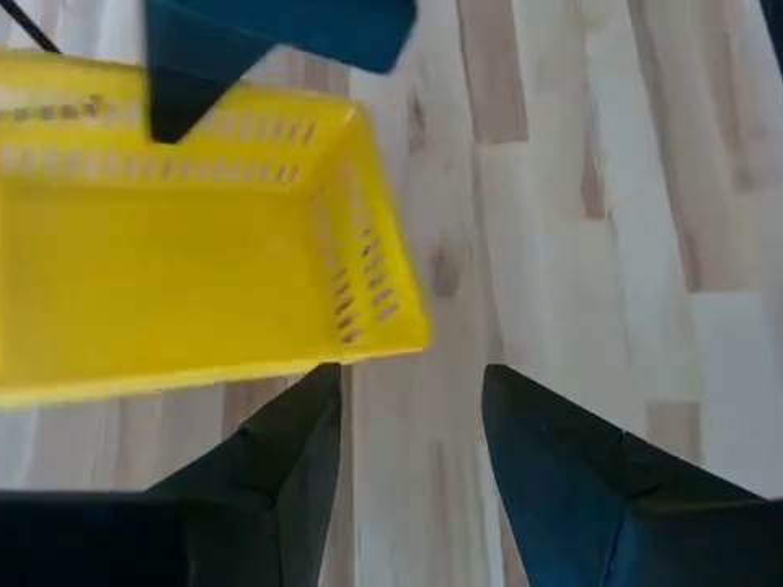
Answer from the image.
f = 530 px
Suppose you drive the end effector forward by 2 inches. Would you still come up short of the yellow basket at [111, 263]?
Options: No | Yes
Yes
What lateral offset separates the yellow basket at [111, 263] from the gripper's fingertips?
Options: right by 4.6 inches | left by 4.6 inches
left by 4.6 inches
